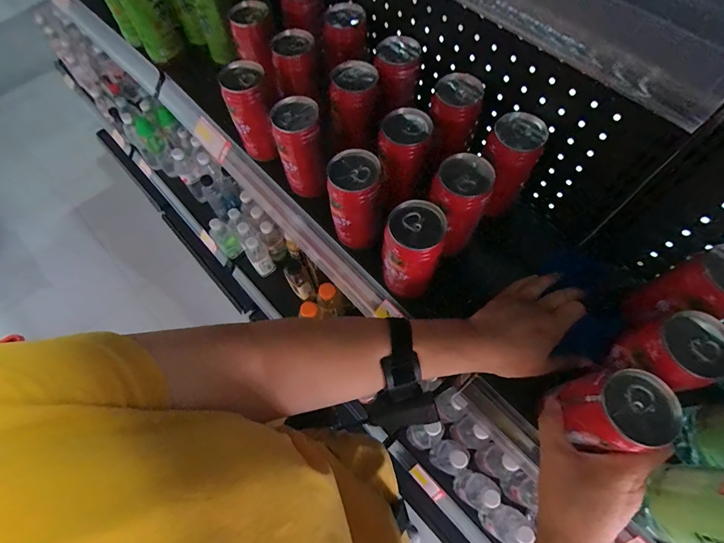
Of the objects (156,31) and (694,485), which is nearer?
(694,485)

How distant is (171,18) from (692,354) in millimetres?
886

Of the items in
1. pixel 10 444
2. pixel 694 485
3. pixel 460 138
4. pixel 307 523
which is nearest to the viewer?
pixel 10 444

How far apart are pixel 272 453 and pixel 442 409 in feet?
2.023

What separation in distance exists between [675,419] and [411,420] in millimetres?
212

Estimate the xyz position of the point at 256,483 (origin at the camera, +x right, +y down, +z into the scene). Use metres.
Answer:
(-0.060, 0.120, 0.207)

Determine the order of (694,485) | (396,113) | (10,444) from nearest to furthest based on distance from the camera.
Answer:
1. (10,444)
2. (694,485)
3. (396,113)

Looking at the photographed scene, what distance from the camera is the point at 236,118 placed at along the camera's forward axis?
0.499 meters

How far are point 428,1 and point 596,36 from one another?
7.46 inches

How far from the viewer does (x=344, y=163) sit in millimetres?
397

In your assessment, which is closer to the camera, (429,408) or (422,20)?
(429,408)

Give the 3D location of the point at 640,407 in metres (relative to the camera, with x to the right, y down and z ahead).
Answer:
(0.222, 0.108, 0.290)

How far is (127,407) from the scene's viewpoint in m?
0.213

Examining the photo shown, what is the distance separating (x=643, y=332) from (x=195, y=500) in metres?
0.382

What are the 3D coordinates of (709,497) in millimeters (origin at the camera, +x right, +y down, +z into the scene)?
(256, 167, 269)

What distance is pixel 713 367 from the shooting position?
0.999 feet

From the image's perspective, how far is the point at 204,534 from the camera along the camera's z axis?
6.81 inches

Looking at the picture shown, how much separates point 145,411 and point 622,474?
0.362 m

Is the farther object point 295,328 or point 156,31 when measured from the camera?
point 156,31

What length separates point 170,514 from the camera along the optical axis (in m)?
0.168

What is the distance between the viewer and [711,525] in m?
0.266

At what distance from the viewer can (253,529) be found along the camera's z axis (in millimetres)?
191

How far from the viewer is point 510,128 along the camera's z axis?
422 millimetres
